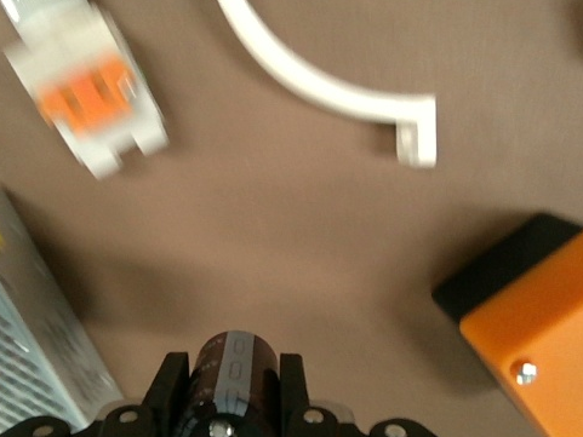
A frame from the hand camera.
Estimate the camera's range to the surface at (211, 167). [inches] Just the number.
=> 7.9
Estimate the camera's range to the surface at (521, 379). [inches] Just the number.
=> 6.9
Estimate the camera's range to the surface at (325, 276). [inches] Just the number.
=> 8.7
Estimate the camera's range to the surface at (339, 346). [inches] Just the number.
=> 9.1
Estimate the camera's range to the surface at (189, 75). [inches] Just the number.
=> 7.4
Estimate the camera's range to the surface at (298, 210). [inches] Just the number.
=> 8.3
